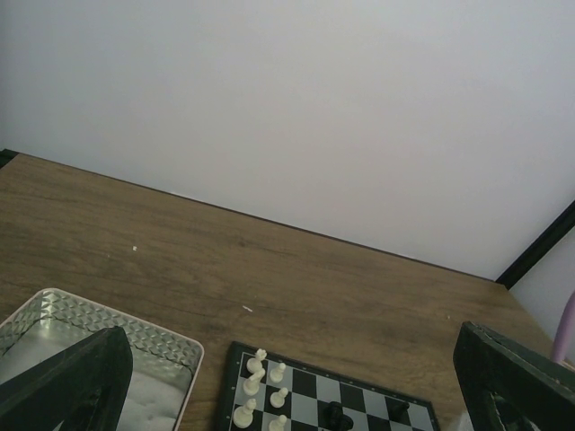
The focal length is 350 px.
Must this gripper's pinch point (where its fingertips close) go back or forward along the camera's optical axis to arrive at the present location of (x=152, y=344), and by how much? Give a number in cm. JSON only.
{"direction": "forward", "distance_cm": 27.0}

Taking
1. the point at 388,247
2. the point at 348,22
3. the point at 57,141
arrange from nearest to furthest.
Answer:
1. the point at 348,22
2. the point at 57,141
3. the point at 388,247

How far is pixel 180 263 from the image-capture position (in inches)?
20.19

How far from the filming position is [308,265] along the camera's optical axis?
0.640 m

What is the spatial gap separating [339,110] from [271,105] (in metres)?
0.122

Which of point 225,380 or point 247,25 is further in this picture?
point 247,25

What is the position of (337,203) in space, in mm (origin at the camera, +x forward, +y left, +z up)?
(745, -98, 32)

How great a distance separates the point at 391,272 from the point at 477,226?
277 mm

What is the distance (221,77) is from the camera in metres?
0.572

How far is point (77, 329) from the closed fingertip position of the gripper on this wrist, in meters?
0.354

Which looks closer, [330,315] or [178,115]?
[330,315]

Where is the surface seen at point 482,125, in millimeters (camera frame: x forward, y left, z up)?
(693, -381, 186)

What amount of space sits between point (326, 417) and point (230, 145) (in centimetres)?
45.8

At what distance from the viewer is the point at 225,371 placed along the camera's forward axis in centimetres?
39.4

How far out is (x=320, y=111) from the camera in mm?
629

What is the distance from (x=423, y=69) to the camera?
0.614 metres

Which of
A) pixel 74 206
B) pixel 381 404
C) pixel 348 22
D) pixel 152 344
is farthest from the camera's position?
pixel 348 22

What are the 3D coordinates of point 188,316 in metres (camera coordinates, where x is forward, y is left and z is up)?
(0.443, 0.130, -0.123)

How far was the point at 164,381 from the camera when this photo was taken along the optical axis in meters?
0.363

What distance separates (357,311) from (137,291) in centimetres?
34.5

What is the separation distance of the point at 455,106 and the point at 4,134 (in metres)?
0.791

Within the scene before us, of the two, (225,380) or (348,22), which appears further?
(348,22)

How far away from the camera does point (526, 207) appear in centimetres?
83.4

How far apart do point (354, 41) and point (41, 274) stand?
0.555 meters

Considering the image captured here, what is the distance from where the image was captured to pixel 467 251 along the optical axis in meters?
0.888

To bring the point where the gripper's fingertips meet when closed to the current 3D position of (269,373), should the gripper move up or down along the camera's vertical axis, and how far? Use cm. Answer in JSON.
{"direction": "down", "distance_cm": 14.3}

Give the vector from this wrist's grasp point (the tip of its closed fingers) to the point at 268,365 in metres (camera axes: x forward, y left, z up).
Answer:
(0.318, 0.028, -0.139)
